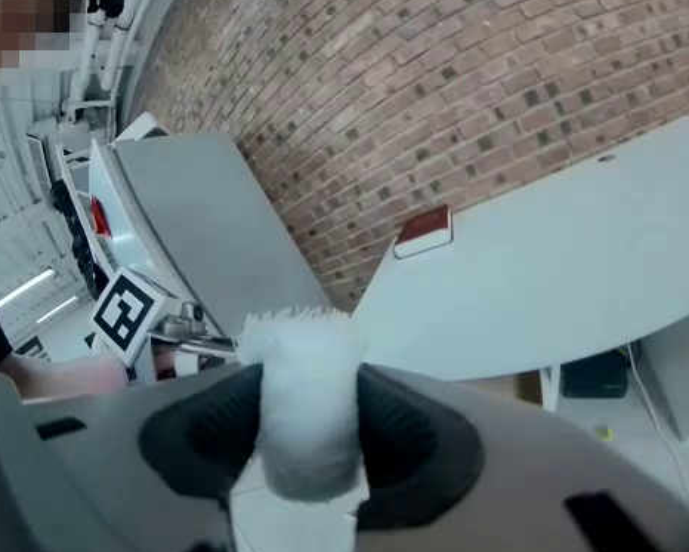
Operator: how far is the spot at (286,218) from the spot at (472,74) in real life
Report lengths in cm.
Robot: About 89.0 centimetres
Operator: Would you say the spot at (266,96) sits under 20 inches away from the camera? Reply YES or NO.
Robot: NO
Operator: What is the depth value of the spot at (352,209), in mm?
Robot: About 835 millimetres
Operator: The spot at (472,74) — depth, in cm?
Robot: About 45.6 centimetres
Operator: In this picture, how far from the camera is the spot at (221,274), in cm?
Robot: About 63.2 centimetres
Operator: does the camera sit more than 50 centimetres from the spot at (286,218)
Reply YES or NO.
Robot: YES
